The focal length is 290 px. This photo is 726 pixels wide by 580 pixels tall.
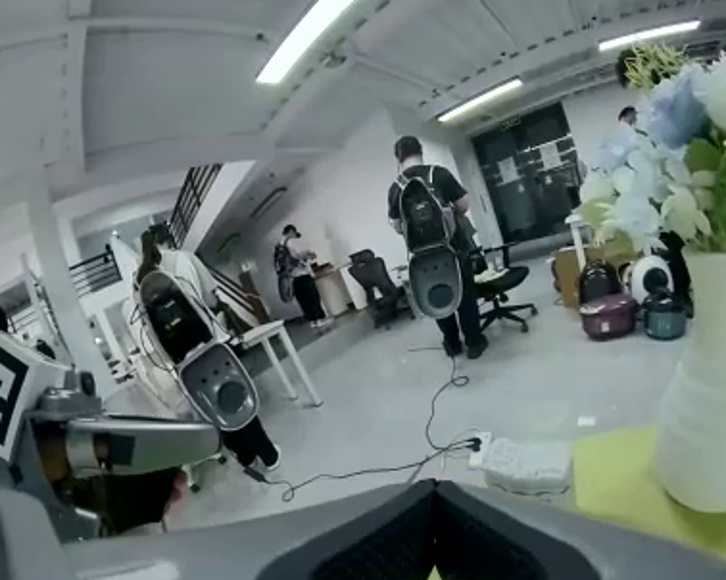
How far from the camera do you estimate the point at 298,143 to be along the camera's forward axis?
12.451 ft

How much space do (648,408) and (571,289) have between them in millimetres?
1397

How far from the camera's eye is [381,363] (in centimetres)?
262.9

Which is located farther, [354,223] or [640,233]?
[354,223]

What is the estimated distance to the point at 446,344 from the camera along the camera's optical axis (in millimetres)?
2186

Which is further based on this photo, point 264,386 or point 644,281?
point 264,386

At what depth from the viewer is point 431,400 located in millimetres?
1643

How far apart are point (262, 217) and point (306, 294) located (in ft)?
6.917

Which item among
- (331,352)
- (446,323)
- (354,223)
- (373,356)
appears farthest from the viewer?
(354,223)

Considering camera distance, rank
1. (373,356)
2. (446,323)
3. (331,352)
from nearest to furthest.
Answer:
(446,323)
(373,356)
(331,352)

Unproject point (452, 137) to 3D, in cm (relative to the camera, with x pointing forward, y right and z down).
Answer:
(452.3, 135.4, -257.4)

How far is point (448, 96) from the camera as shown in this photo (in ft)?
11.971

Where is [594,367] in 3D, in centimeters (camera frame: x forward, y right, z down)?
(118.4, 121.0, 38.1)

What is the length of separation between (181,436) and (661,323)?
194.5 centimetres

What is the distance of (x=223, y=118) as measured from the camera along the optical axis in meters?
2.823

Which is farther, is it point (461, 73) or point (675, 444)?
point (461, 73)

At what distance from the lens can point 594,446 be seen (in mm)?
209

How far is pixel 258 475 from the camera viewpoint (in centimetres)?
152.0

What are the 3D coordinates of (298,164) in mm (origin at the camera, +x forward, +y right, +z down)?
(4694, -1058, -1995)

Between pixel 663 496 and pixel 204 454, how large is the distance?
1.181 feet

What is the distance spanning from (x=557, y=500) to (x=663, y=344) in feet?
5.667

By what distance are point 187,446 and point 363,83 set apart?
12.175 feet

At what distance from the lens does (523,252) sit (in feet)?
14.736
